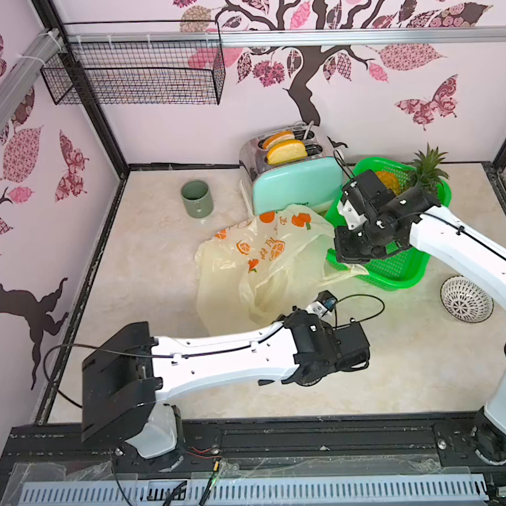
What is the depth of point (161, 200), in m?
1.157
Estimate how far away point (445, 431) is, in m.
0.772
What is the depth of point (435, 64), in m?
1.017
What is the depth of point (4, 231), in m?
0.780
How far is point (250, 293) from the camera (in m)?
0.851
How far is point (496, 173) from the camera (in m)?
1.255
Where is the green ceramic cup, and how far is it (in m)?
(196, 195), 1.080 m
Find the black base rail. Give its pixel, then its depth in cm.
(284, 447), 76.3 cm
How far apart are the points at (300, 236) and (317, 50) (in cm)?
46.7
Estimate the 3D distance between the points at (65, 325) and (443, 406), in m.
0.880
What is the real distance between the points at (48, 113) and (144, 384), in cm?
69.1
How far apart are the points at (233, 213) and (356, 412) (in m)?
0.587
